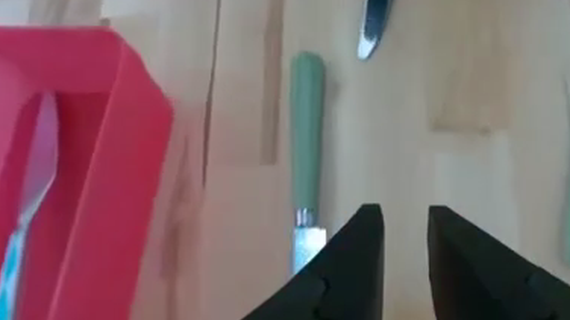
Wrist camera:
- the spot at [402, 23] camera range: 29 centimetres
- measured distance the mid-table green knife at [306, 120] to the spot at [370, 106]: 4 centimetres
- farther one between the spot at [549, 260] and the mid-table green knife at [306, 120]: the mid-table green knife at [306, 120]
- camera-to-spot at [370, 106] distance: 28 centimetres
- the spot at [513, 175] camera distance: 25 centimetres
